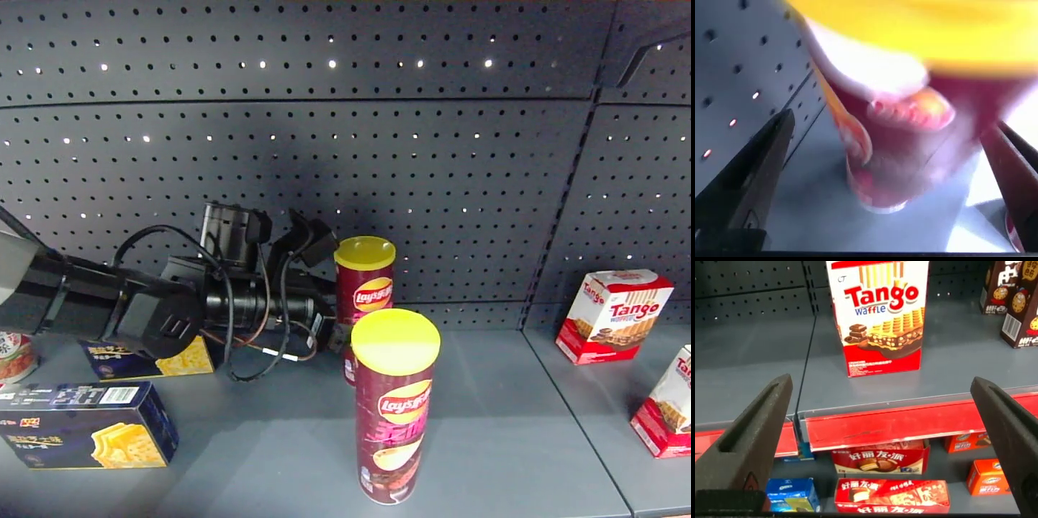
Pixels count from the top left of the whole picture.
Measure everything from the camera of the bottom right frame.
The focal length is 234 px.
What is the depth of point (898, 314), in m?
0.27
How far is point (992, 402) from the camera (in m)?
0.10
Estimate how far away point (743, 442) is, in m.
0.08
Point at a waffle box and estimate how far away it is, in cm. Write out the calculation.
Position in the image: (879, 314)
Opposite edges: (835, 319), (924, 319)
Apparent span = 924 − 835 = 89 px
True span ≈ 10.6 cm
Depth = focal length × true span ÷ apparent span = 234 × 10.6 ÷ 89 = 27.9 cm
